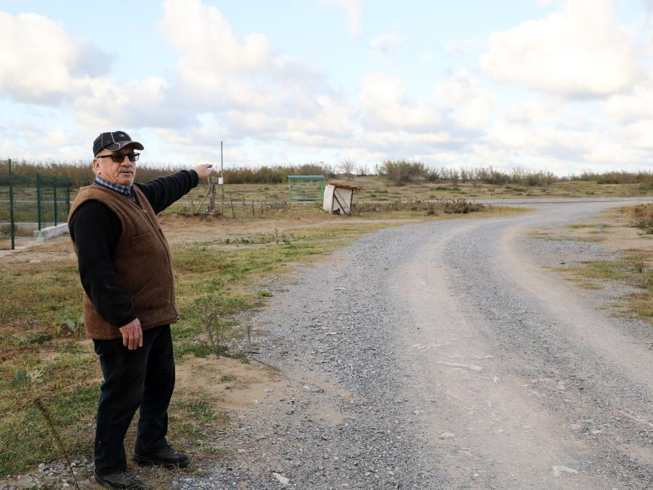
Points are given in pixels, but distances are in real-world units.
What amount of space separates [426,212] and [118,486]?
2908cm

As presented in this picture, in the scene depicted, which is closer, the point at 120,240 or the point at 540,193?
the point at 120,240

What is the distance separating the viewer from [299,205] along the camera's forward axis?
35.3m

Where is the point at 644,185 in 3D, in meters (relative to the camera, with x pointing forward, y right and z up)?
(59.09, 28.32, 5.33)

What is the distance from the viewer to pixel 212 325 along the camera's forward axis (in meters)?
7.35

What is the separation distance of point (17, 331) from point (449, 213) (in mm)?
25829

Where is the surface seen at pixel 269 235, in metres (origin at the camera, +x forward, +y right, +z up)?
(21.42, -1.86, 0.32)

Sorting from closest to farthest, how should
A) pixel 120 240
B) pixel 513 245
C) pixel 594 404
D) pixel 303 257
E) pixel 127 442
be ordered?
pixel 120 240
pixel 127 442
pixel 594 404
pixel 303 257
pixel 513 245

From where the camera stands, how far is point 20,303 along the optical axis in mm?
9139

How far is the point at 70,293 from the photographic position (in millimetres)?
10005

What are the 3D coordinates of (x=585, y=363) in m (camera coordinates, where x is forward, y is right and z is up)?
(6.56, 2.57, -1.18)

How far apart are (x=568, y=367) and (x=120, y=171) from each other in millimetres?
4765

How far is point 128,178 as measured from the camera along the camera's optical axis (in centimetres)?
359

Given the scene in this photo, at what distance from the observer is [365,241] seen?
60.2ft

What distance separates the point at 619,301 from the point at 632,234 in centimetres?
1208

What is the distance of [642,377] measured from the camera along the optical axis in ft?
20.3

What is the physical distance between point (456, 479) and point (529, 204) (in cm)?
3870

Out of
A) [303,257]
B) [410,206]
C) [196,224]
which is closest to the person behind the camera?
[303,257]

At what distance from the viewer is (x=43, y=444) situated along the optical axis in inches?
166

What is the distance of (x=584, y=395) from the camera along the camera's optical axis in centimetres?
562

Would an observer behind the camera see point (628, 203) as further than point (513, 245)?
Yes

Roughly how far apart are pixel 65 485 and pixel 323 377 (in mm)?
2759

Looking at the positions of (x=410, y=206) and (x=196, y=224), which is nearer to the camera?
(x=196, y=224)
